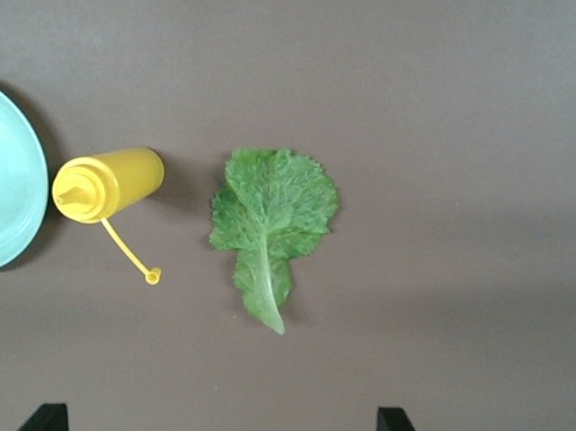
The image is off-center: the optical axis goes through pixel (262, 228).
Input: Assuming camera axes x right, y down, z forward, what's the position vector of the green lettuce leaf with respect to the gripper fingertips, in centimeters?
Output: (2.3, -8.0, 32.4)
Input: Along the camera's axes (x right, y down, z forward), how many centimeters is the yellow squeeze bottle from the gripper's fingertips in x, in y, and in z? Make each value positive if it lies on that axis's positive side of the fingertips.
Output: (-10.4, -8.9, 19.5)
